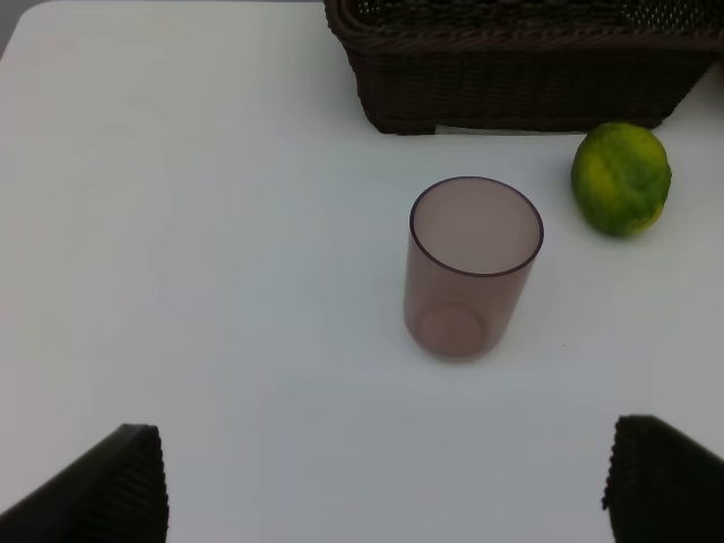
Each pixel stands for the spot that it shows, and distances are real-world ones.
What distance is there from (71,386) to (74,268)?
8.7 centimetres

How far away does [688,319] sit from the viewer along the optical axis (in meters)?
0.43

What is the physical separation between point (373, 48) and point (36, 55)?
31.5cm

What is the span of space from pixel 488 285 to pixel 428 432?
3.87 inches

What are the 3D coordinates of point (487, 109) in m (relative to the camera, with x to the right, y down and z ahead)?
(0.087, -0.121, 0.502)

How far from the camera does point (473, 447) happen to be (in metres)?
0.37

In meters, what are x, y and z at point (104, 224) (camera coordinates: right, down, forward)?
(-0.178, -0.034, 0.467)

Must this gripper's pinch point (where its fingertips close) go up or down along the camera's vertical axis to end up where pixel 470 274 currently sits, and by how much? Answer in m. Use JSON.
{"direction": "up", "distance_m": 0.030}

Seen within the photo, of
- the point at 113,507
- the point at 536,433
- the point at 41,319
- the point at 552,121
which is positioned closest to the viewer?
the point at 113,507

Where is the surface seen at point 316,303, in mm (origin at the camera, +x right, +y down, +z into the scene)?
(-32, 18, 431)

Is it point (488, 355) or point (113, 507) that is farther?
point (488, 355)

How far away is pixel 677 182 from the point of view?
0.50 m

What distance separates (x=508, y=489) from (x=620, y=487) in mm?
256

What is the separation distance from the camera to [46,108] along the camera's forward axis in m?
0.54

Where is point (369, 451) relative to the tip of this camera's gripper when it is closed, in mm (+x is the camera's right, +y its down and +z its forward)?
(-2, 65, 248)

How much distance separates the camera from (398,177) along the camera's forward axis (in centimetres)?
50.4

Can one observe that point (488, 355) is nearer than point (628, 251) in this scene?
Yes

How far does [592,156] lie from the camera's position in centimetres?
44.9

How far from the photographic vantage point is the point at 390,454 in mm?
371

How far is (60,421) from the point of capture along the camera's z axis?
0.38 m

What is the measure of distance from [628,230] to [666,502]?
37.1 cm

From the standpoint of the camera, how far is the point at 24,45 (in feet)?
1.93

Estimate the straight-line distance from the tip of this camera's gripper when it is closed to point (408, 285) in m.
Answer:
0.25

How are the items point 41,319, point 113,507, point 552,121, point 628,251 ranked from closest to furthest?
1. point 113,507
2. point 41,319
3. point 628,251
4. point 552,121

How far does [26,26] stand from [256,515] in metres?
0.49

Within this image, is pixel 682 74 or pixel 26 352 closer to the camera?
pixel 26 352

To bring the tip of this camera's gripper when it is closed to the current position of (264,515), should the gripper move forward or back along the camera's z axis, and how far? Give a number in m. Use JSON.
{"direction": "forward", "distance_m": 0.225}
